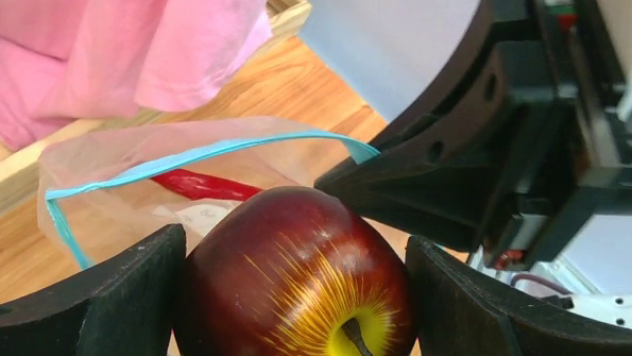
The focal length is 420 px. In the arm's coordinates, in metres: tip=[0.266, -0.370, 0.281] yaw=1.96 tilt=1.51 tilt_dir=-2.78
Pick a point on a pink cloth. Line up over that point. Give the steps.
Pink cloth: at (106, 21)
Spot straight below the gripper: (296, 241)
Gap right in the picture ≈ -0.112 m
Gap up in the picture ≈ 0.186 m
Picture right, in the arm's axes = (cos(yaw), sin(yaw)) = (cos(1.96), sin(1.96)) = (-0.379, 0.925)
Picture up, in the arm's axes = (-sin(yaw), cos(yaw)) = (-0.925, -0.379)
Move = gap right × picture right + gap up × picture up = -0.112 × (-0.379, 0.925) + 0.186 × (-0.925, -0.379) = (-0.130, -0.174) m
New position = tip + move = (0.266, -0.370) + (-0.130, -0.174) = (0.136, -0.544) m
Length of the move = √((-0.130)² + (-0.174)²) = 0.217 m
Lined up already (within 0.02 m)? 0.217 ≥ 0.02, so no
